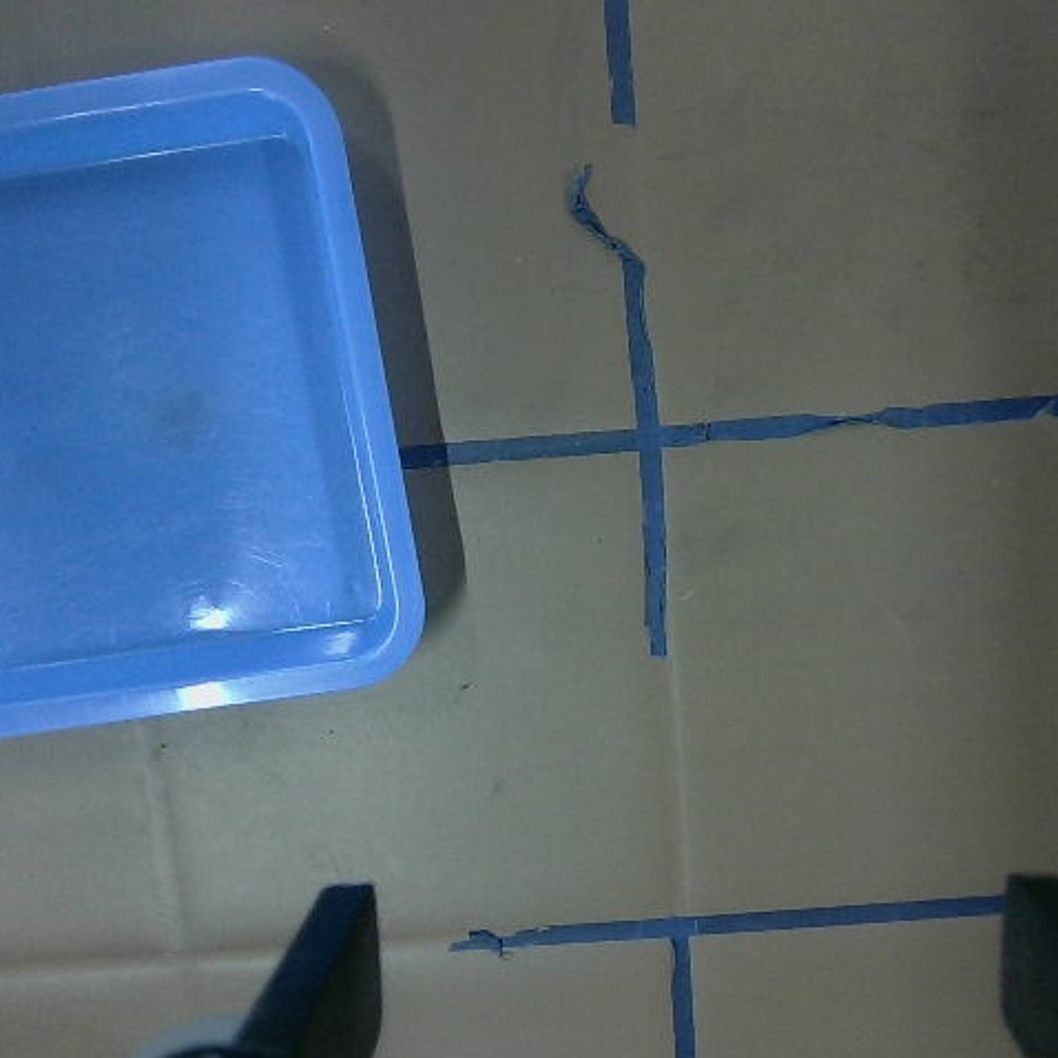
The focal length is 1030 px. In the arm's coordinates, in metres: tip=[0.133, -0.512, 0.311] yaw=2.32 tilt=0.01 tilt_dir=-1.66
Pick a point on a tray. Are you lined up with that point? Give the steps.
Tray: at (120, 399)
Spot straight below the gripper: (641, 585)
Offset right in the image: about -0.233 m
Offset up in the image: about 0.091 m
Image right, in the arm's axes = (cos(yaw), sin(yaw)) = (cos(2.32), sin(2.32)) = (-0.681, 0.732)
Image up, in the arm's axes = (-sin(yaw), cos(yaw)) = (-0.732, -0.681)
Move = offset right * image right + offset up * image up = -0.233 * (-0.681, 0.732) + 0.091 * (-0.732, -0.681) = (0.092, -0.233) m
Goal = tip + move = (0.133, -0.512) + (0.092, -0.233) = (0.225, -0.745) m
Length of the move = sqrt(0.092^2 + (-0.233)^2) = 0.251 m
Lined up (within 0.02 m)? 0.251 >= 0.02, so no
